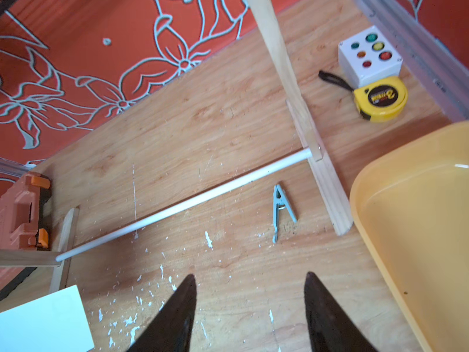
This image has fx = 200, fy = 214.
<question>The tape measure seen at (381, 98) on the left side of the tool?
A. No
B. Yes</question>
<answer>A</answer>
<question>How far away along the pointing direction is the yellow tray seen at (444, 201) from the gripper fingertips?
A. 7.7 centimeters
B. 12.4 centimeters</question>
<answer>B</answer>
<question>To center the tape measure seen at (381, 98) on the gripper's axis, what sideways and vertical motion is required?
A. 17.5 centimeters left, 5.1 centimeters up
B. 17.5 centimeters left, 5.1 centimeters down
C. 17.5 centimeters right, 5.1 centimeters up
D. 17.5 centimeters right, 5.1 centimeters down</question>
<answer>C</answer>
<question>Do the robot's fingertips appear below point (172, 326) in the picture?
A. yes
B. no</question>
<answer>B</answer>
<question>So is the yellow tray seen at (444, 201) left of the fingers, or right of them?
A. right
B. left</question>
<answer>A</answer>
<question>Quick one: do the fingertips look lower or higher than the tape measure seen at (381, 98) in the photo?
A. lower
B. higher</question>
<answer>A</answer>
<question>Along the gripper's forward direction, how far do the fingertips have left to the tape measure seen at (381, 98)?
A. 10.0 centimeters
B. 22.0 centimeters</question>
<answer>B</answer>
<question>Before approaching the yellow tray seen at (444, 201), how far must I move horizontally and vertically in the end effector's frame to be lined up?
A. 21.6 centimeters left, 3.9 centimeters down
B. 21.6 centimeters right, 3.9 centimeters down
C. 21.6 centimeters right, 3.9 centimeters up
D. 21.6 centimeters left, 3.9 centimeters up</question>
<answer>B</answer>
